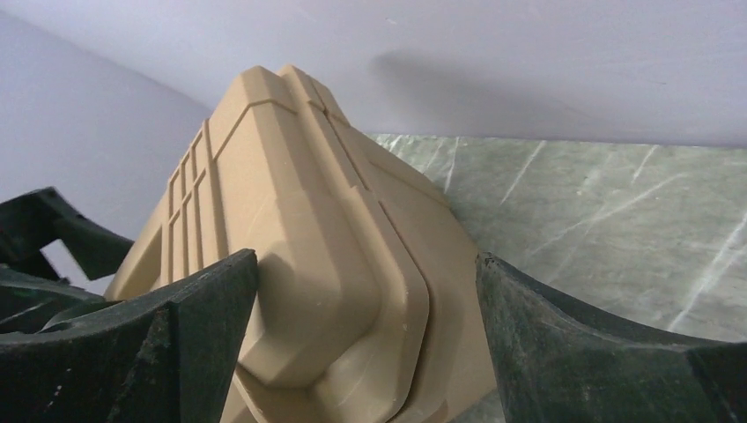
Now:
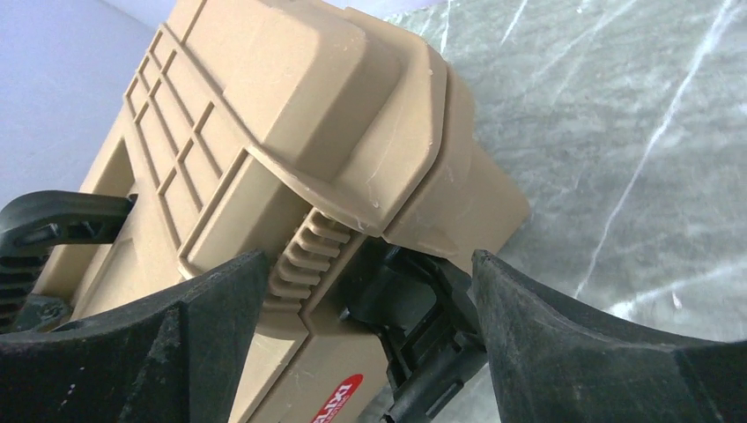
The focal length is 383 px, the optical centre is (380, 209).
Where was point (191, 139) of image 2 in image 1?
hidden
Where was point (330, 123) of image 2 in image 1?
out of view
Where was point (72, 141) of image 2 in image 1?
[121, 208]
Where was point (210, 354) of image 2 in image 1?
on the gripper
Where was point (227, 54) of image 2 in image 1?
hidden
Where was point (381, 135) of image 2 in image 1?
out of view
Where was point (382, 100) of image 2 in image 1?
out of view
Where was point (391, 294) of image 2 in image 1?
out of view
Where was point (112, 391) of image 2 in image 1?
on the gripper
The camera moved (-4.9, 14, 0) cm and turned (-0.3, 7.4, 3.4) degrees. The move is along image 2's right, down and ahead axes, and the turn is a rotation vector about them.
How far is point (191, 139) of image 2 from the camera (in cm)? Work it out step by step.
Same point in image 1: hidden, so can't triangulate
Depth ≈ 17.9 cm
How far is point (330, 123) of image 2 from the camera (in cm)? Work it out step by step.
Same point in image 1: out of view, so can't triangulate
Depth ≈ 14.2 cm
